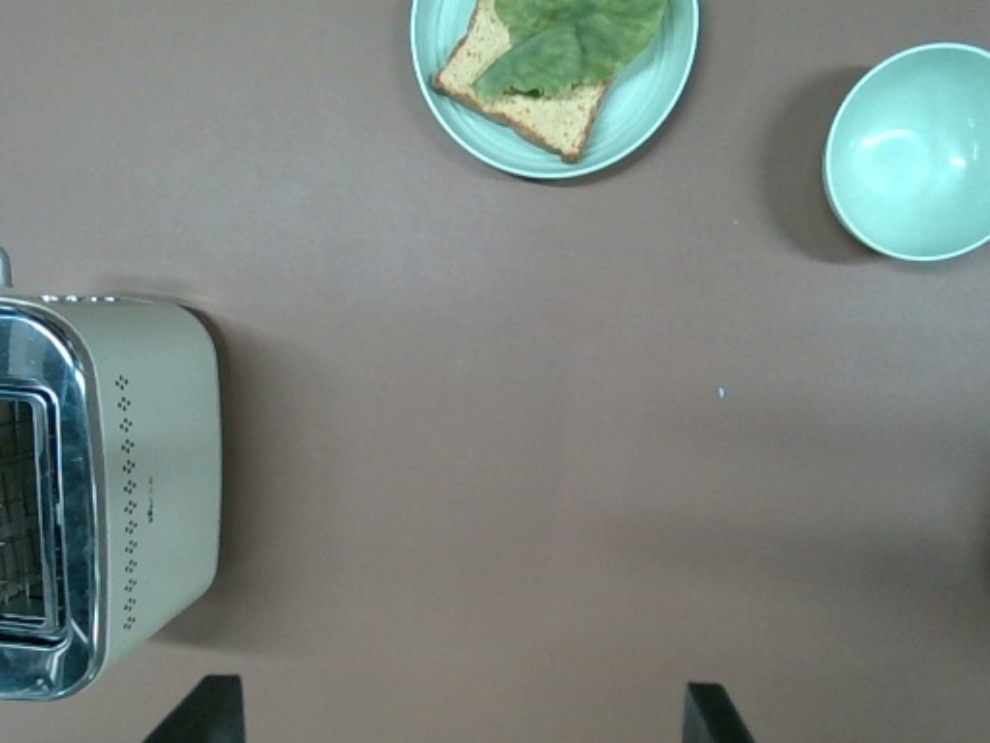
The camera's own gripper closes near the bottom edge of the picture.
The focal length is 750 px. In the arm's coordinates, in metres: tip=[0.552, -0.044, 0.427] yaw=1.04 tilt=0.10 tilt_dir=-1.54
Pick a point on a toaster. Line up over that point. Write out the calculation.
Toaster: at (78, 402)
Spot straight below the gripper: (543, 443)
Gap right in the image ≈ -0.262 m
Gap up in the image ≈ 0.051 m
Image right, in the arm's axes = (cos(yaw), sin(yaw)) = (cos(1.04), sin(1.04)) = (0.506, 0.862)
Image up, in the arm's axes = (-sin(yaw), cos(yaw)) = (-0.862, 0.506)
Move = gap right · image right + gap up · image up = -0.262 · (0.506, 0.862) + 0.051 · (-0.862, 0.506) = (-0.177, -0.200) m
New position = tip + move = (0.552, -0.044) + (-0.177, -0.200) = (0.375, -0.244) m
Distance to move = √((-0.177)² + (-0.200)²) = 0.267 m
Lined up already (within 0.02 m)? 0.267 ≥ 0.02, so no
